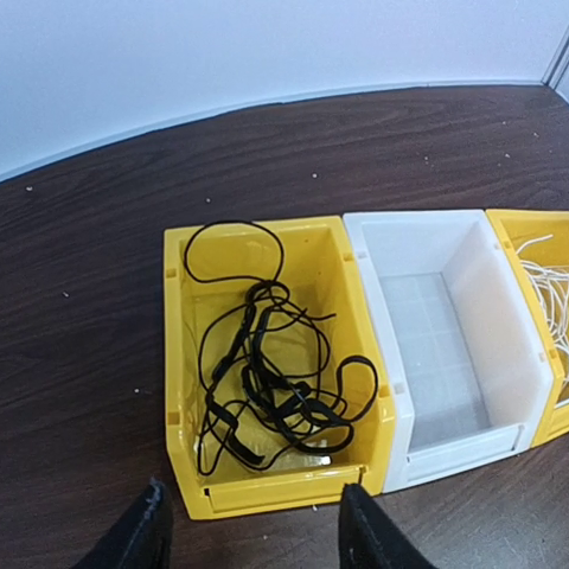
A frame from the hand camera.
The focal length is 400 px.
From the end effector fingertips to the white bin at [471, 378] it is 26.3 centimetres.
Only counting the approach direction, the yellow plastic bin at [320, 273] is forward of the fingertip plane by 20.4 centimetres.
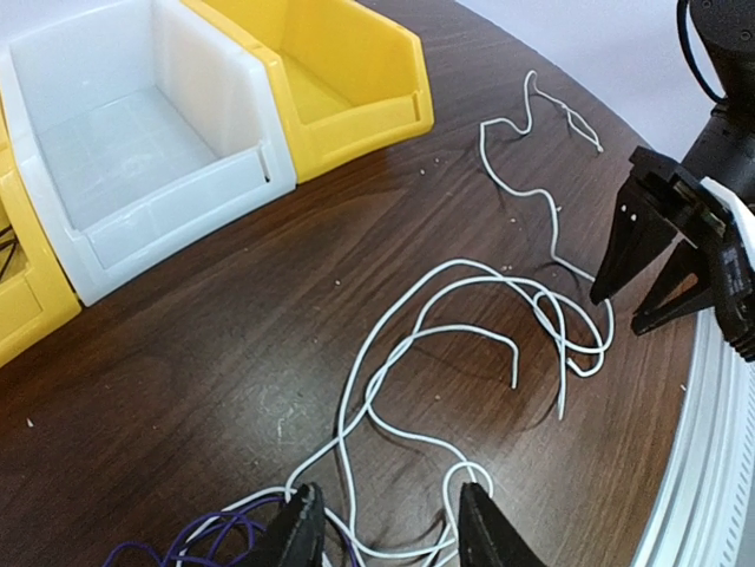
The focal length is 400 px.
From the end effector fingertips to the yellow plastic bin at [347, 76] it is 29.0 centimetres.
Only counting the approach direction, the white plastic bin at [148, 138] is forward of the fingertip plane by 17.4 centimetres.
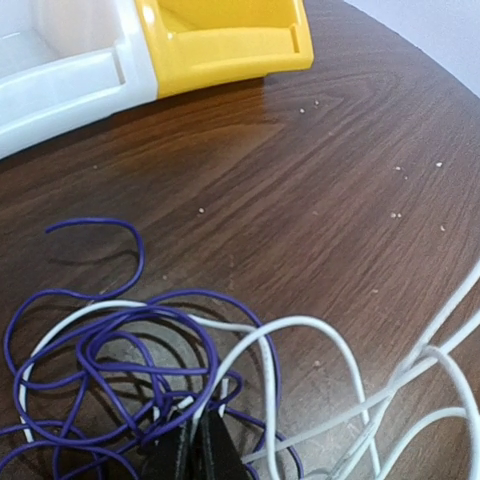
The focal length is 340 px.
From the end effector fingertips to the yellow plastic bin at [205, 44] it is 16.3 centimetres.
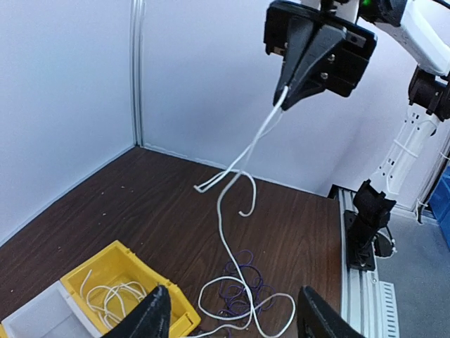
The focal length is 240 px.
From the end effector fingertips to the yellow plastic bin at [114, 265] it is 33.7 centimetres.
